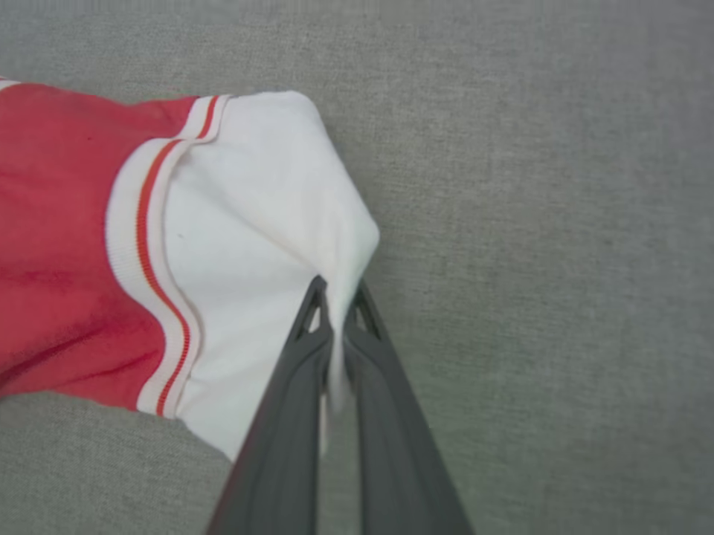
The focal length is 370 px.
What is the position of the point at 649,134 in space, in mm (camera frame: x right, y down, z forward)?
(121, -55, 153)

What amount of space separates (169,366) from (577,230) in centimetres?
16.3

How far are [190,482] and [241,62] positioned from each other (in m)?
0.192

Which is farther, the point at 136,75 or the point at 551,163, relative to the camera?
the point at 136,75

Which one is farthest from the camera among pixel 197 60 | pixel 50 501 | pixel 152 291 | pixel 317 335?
pixel 197 60

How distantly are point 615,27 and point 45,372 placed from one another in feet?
0.955

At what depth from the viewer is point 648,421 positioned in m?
0.131

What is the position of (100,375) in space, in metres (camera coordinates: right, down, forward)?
(-0.103, 0.044, 0.138)

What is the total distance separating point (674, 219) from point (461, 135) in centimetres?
8.8

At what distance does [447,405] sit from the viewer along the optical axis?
13.6cm

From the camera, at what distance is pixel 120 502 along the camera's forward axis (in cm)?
14.1

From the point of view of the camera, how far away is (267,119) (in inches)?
5.28

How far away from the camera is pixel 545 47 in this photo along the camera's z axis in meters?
0.166

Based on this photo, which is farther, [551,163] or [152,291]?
[551,163]

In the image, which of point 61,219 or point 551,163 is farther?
point 551,163

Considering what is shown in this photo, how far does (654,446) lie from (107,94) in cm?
28.6

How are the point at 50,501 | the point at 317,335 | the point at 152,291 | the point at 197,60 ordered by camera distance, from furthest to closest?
the point at 197,60 > the point at 50,501 > the point at 152,291 > the point at 317,335

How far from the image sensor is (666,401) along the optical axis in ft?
0.432

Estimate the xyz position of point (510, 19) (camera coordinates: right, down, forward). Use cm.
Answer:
(7.2, -11.7, 17.1)

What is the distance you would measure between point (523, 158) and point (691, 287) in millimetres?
78

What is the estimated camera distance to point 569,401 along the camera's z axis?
0.438ft

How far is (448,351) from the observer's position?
0.139 metres

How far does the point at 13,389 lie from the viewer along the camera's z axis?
0.460 feet
